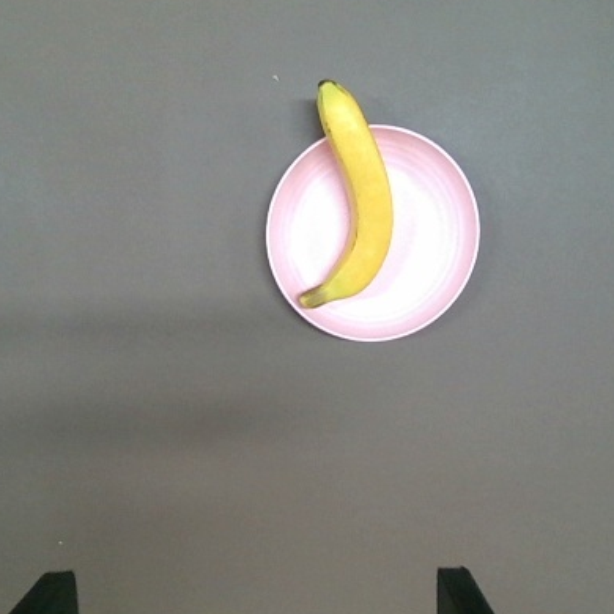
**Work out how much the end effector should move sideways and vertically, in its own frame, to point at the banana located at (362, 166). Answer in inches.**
Right: 2.7 inches, up: 7.0 inches.

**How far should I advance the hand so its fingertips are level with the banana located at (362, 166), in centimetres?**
37.3 centimetres.

